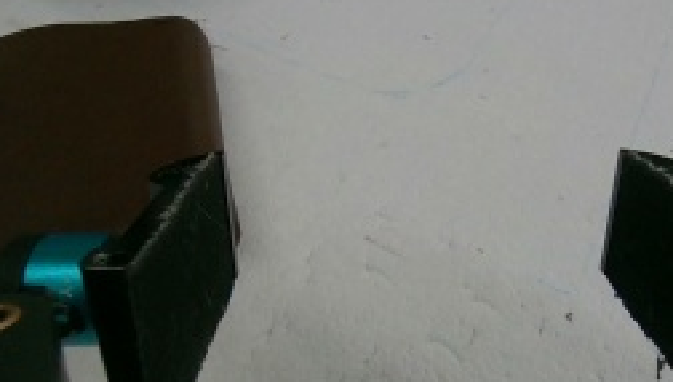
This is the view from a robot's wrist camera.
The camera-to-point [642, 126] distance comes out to 8.5 inches.
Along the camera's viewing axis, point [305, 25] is 10.2 inches out.
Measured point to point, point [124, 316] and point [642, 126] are 8.1 inches apart.
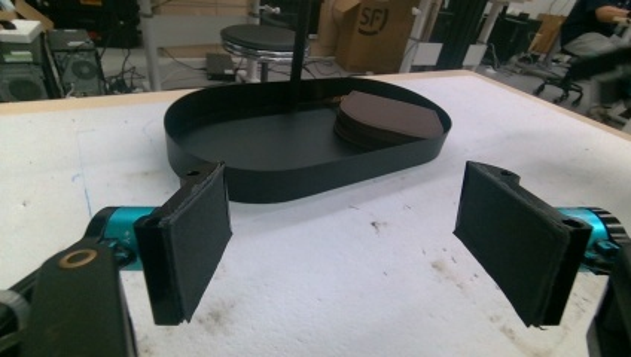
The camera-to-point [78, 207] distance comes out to 8.2 inches.
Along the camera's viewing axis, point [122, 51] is 87.8 inches out.
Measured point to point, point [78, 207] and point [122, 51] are 98.9 inches apart.
